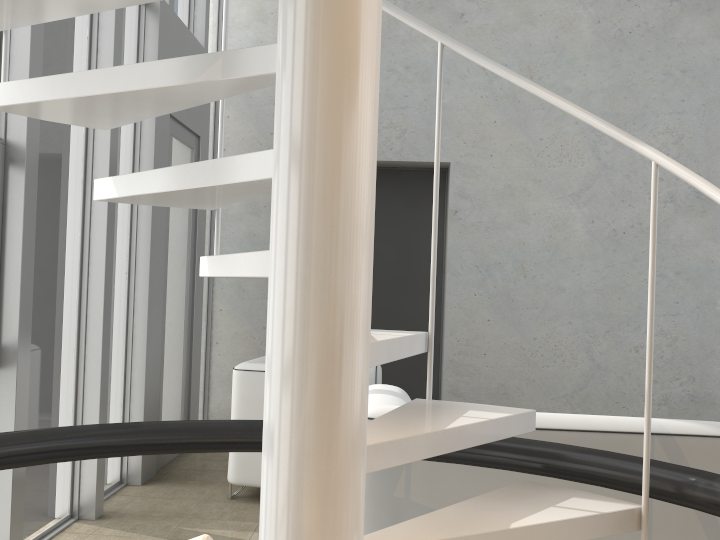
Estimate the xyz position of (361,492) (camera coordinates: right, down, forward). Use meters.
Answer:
(0.00, 0.42, 1.66)

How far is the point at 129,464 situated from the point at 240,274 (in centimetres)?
300

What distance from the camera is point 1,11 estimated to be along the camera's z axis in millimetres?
2040

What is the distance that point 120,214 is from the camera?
4641 mm

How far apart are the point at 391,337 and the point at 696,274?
5.00 meters

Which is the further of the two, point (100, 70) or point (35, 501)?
point (35, 501)

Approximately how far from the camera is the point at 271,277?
1.66 meters

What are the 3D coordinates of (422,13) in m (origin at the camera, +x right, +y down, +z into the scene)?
(0.47, -1.96, 6.80)

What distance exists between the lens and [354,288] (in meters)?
1.63

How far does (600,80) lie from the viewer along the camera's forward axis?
22.1 feet

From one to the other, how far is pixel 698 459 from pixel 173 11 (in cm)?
375

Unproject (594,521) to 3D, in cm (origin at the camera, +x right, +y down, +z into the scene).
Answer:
(56, 61, 216)

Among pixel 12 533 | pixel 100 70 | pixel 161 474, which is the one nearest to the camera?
pixel 100 70

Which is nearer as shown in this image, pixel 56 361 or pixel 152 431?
pixel 152 431

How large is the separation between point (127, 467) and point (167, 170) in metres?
3.09

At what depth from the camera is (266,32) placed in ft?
22.5

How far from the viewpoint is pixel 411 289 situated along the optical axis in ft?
23.3

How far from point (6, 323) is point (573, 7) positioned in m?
5.08

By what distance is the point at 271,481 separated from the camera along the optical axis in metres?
1.63

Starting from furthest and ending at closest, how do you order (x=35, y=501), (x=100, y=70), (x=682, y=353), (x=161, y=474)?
(x=682, y=353) → (x=161, y=474) → (x=35, y=501) → (x=100, y=70)

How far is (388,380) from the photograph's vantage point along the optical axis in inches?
279

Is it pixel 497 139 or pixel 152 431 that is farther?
pixel 497 139

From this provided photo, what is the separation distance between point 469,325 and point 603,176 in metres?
1.49
